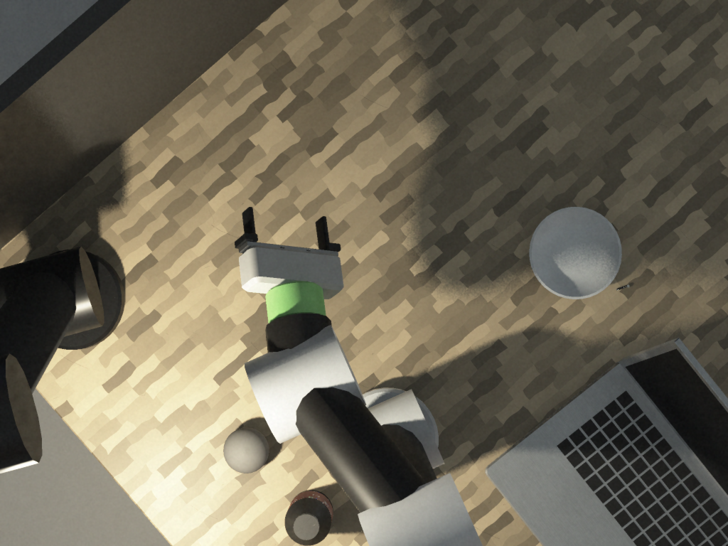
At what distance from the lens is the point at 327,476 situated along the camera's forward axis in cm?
212.8

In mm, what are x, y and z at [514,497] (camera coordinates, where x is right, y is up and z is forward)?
(188, -280, 2114)

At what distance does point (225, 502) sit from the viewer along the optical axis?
2.128 metres

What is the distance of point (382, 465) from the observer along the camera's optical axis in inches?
69.47

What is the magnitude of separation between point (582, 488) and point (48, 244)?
0.738 m

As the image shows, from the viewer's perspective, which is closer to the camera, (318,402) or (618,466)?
(318,402)

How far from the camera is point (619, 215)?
213.5cm

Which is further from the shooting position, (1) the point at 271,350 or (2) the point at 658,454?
(2) the point at 658,454

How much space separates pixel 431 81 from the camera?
2.142 meters

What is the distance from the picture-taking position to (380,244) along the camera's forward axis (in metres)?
2.136

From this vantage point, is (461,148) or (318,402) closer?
(318,402)

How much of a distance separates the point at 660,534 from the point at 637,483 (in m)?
0.070

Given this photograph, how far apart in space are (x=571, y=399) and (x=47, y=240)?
0.690 meters

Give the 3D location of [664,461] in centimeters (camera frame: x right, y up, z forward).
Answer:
(37.5, -23.6, 211.4)

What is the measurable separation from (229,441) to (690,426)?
56.4cm

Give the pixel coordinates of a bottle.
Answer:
(308, 517)

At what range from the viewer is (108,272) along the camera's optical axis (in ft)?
6.896

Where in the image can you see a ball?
[246,450]

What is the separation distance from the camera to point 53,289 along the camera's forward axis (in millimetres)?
1851
